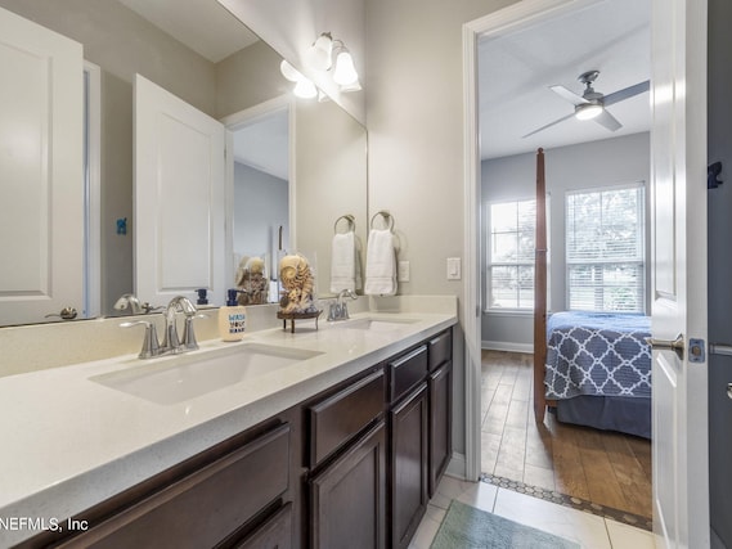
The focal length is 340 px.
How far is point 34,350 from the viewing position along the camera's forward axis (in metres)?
0.74

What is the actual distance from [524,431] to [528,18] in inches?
93.7

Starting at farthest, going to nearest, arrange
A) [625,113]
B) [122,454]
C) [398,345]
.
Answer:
[625,113]
[398,345]
[122,454]

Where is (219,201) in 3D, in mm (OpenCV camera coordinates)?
(-520, -260, 1200)

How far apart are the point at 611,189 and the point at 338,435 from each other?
4.77 m

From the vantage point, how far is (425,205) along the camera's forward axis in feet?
6.35

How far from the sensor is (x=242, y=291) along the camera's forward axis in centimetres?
129

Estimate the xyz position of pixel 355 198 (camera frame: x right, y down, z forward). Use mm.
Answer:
(-64, -453, 2042)

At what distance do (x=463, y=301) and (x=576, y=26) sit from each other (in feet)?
6.71

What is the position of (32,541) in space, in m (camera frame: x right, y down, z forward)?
(-0.33, 0.27, 0.33)

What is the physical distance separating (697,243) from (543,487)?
143 centimetres

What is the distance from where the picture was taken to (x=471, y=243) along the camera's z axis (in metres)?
1.79

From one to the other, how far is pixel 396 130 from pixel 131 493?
6.65 feet

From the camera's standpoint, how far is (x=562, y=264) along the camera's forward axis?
444 centimetres

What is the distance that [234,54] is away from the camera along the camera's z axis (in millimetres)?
1251

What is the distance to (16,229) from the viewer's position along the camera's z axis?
2.40ft

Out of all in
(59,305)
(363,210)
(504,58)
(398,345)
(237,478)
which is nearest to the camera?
(237,478)

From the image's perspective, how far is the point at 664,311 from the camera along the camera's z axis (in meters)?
1.10

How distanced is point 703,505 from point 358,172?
1.89m

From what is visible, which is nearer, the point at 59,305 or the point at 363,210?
the point at 59,305

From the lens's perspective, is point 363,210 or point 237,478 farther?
point 363,210

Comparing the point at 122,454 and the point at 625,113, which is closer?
the point at 122,454

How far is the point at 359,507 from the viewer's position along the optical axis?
0.90 meters
